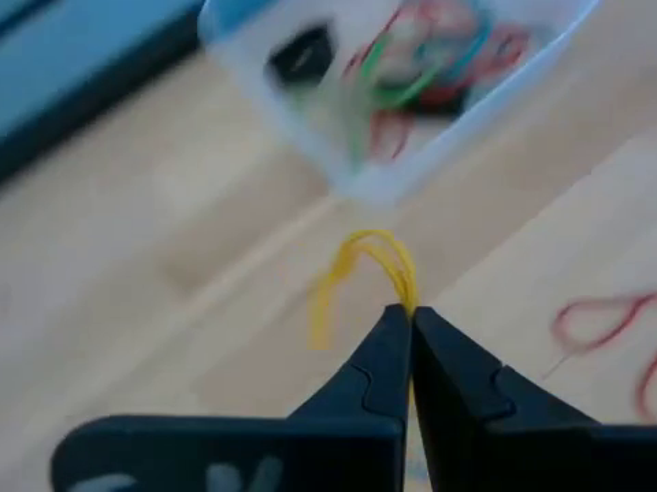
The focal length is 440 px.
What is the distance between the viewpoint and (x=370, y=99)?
0.295m

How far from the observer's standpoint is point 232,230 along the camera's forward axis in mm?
288

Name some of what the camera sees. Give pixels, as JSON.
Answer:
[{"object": "yellow band", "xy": [407, 280]}]

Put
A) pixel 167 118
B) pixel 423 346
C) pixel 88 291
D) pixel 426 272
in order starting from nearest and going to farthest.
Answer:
pixel 423 346
pixel 426 272
pixel 88 291
pixel 167 118

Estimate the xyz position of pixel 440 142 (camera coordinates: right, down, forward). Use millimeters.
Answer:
(73, -67, 285)

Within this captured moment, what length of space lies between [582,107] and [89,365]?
353 mm

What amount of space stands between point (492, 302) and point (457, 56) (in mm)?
167

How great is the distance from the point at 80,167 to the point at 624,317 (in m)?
0.362

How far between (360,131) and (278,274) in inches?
4.23

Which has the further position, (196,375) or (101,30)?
(101,30)

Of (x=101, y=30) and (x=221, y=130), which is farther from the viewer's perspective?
(x=101, y=30)

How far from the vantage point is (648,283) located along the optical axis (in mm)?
250

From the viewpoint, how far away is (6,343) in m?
0.288

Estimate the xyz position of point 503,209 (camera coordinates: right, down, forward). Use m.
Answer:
(0.109, -0.023, 0.271)

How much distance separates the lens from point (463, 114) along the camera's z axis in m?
0.288

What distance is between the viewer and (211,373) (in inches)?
10.55

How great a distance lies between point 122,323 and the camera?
0.282 m

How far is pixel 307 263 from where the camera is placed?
27.8 centimetres
